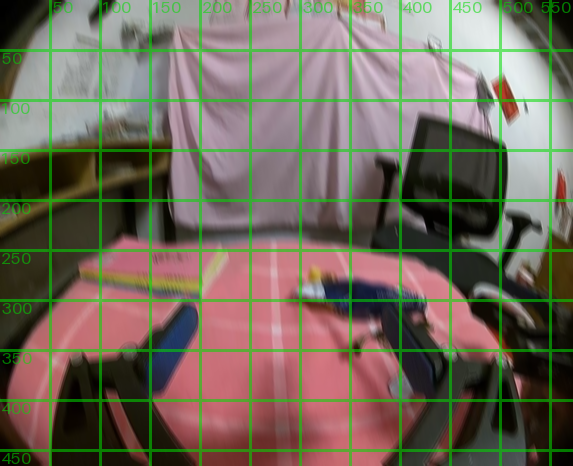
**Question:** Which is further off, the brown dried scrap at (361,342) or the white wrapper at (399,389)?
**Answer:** The brown dried scrap

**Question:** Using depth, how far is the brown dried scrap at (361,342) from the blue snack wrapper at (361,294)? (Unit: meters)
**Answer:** Roughly 0.053 m

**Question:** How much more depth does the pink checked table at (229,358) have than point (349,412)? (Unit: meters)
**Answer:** Roughly 0.037 m

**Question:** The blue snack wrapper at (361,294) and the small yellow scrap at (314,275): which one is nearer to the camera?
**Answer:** The blue snack wrapper

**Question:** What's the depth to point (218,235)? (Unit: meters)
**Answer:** Roughly 1.125 m

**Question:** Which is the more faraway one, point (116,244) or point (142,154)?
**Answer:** Point (142,154)

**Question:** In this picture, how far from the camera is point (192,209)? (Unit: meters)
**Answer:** Roughly 0.995 m

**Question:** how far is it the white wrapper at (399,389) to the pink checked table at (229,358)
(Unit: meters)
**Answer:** Roughly 0.147 m

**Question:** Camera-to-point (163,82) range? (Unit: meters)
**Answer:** Roughly 0.778 m

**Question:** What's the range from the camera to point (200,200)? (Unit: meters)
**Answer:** Roughly 0.996 m

